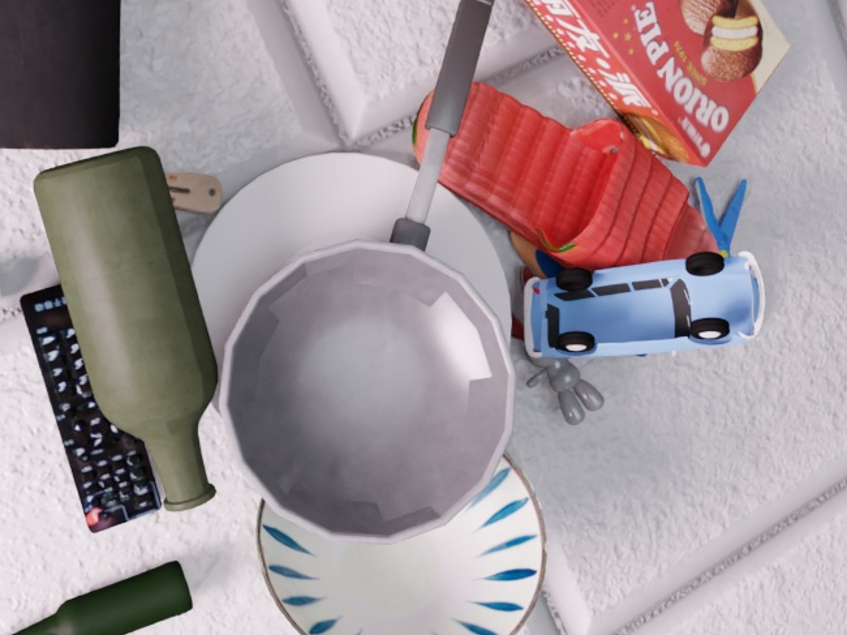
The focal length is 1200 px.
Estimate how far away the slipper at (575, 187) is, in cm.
80.1
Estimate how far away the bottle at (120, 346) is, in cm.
68.2
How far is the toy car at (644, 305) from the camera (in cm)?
76.6
